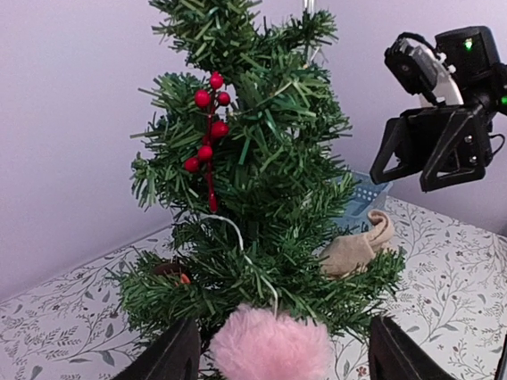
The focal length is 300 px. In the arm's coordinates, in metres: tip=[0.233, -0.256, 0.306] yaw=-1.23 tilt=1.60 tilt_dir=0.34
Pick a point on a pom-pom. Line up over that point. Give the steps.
Pom-pom: at (270, 352)
Spot straight below the gripper: below the image
Offset right in the image ≈ -0.005 m
Offset up in the image ≈ 0.018 m
Image right, in the arm's axes = (cos(yaw), sin(yaw)) = (cos(-1.23), sin(-1.23)) = (0.334, -0.942)
Image up, in the arm's axes = (-sin(yaw), cos(yaw)) = (0.942, 0.334)
Move = offset right × image right + offset up × image up = -0.005 × (0.334, -0.942) + 0.018 × (0.942, 0.334) = (0.015, 0.011) m
Target = tip + move = (0.233, -0.256) + (0.015, 0.011) = (0.248, -0.245) m
Length of the move = √(0.015² + 0.011²) = 0.019 m
Lined up before the move (within 0.02 m)? 0.019 < 0.02, so yes
